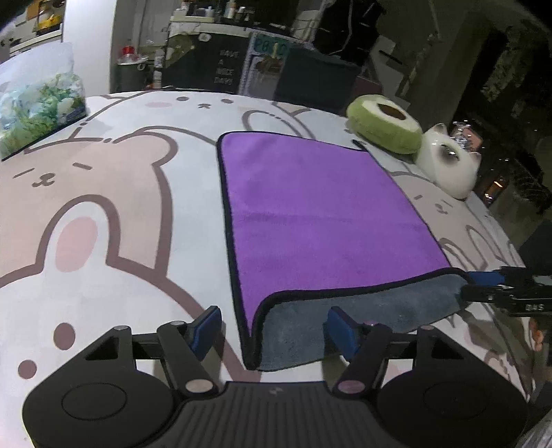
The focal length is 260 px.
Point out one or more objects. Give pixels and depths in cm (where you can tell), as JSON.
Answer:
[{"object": "cartoon-print table cover", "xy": [104, 207], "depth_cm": 21.0}, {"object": "tissue pack", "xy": [38, 114]}, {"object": "green avocado-shaped cushion", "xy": [383, 128], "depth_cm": 43.9}, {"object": "purple towel", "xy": [311, 207], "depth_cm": 28.0}, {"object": "grey strip", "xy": [379, 308], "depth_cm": 20.5}]

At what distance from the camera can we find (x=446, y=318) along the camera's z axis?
0.790 ft

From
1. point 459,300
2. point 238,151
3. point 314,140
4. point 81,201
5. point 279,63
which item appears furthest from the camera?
point 279,63

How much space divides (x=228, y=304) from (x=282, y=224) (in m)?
0.100

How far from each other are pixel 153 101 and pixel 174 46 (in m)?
1.624

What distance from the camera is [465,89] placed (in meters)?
1.806

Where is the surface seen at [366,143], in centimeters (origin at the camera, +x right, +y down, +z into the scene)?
(19.0, -22.6, 48.1)

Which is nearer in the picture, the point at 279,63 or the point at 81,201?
the point at 81,201

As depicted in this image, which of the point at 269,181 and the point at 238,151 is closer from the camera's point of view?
the point at 269,181

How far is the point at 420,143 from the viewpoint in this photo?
0.453 m

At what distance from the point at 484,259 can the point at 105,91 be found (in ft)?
7.461

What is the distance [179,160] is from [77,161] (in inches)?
5.49

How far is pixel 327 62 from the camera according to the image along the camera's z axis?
2.988 ft

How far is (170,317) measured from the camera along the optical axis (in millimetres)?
169

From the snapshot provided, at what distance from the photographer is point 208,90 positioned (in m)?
1.684

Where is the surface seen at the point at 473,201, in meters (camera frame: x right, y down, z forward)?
(0.518, -0.133, 0.517)

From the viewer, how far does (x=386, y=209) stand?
0.328 metres

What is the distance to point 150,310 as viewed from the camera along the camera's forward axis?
0.549 feet
